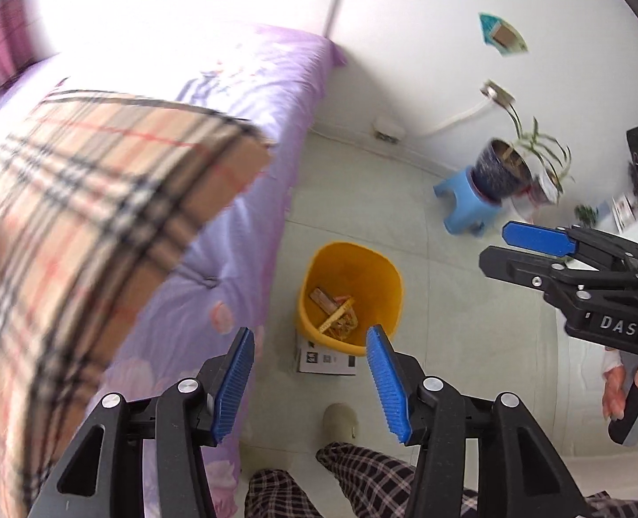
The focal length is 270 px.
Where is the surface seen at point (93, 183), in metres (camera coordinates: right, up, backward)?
(-0.137, 0.048, -0.119)

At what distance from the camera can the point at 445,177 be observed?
1308 millimetres

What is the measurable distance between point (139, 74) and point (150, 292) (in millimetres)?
872

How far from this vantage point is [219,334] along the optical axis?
0.350m

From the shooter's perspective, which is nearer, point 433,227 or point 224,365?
point 224,365

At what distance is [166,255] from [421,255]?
106.3cm

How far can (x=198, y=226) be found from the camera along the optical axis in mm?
146

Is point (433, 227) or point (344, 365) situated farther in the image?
point (433, 227)

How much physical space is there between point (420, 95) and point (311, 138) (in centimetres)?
54.6

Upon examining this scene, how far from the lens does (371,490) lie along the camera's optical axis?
0.322 metres

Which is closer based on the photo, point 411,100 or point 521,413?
point 521,413

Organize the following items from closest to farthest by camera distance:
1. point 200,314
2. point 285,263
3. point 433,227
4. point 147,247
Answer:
point 147,247, point 200,314, point 285,263, point 433,227

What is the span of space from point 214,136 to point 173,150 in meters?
0.026

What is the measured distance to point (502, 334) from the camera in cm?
101.2

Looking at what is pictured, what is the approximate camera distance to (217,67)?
0.598 metres

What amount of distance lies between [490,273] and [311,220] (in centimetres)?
90.4

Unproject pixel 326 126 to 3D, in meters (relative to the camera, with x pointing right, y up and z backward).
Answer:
(0.041, 0.622, -1.172)

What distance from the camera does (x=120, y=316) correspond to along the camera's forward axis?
0.371 feet

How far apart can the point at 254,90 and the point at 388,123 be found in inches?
29.33

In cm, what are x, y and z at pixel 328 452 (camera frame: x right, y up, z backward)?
(3.2, -54.3, -62.2)

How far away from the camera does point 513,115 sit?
76.7cm

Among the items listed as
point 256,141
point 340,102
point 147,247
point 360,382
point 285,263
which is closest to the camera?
point 147,247

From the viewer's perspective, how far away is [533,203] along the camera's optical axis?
3.449 ft
